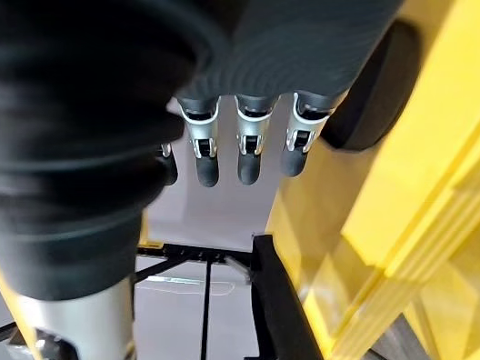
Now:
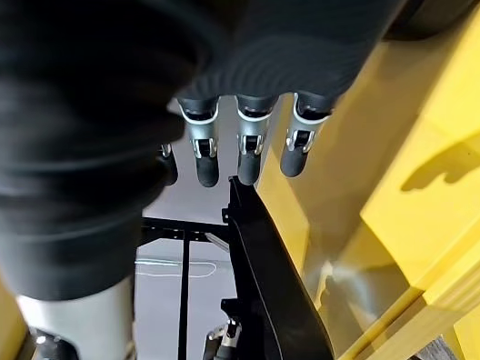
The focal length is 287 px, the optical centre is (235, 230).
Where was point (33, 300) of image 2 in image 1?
on the gripper
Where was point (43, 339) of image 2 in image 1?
on the gripper
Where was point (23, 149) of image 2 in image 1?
on the gripper
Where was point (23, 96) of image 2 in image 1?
on the gripper
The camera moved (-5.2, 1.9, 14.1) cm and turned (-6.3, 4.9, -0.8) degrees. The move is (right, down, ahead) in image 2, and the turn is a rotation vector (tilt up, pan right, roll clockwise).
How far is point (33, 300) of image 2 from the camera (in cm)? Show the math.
Same point in image 1: it moves with the camera, so can't triangulate
Estimated depth ≈ 6.9 cm
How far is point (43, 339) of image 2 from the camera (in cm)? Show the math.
Same point in image 1: it moves with the camera, so can't triangulate
Estimated depth ≈ 7.7 cm
